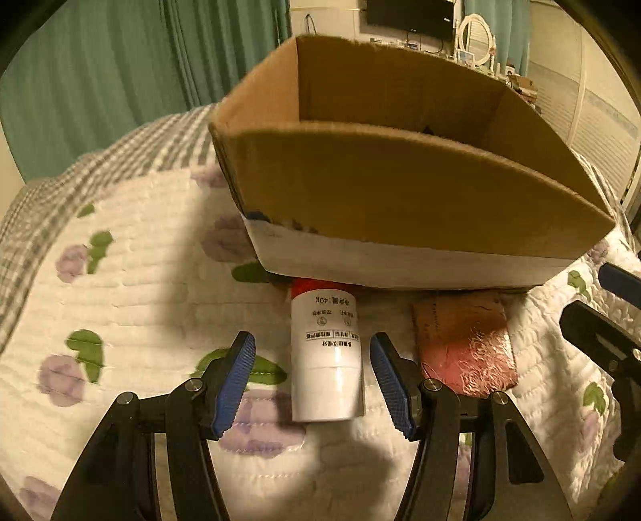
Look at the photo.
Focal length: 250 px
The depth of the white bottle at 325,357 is 10.2 centimetres.
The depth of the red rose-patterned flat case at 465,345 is 12.2 centimetres.
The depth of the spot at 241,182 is 6.8 centimetres.
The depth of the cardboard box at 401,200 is 6.9 centimetres.
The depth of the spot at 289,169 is 6.3 centimetres.
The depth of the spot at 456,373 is 11.5 centimetres.
